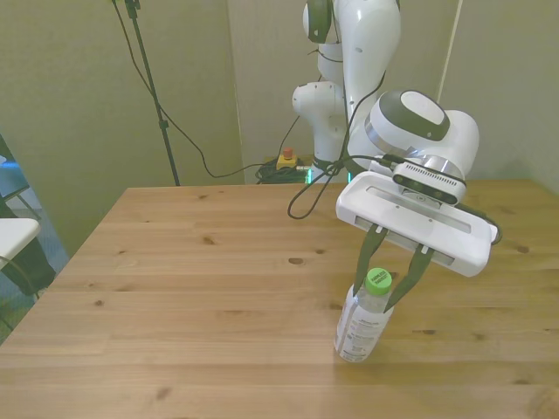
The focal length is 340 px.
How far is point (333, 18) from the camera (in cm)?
73.4
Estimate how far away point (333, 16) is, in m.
0.731
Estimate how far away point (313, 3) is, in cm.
74.7
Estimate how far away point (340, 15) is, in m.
0.721
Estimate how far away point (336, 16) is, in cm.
72.9
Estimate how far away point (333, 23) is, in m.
0.741
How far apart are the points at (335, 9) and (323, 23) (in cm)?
3.5
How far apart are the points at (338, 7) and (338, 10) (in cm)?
0.6
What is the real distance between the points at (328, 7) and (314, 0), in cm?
5.0
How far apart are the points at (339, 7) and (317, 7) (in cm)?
4.8
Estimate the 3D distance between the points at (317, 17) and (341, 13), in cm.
5.3
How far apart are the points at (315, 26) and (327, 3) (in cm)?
5.2
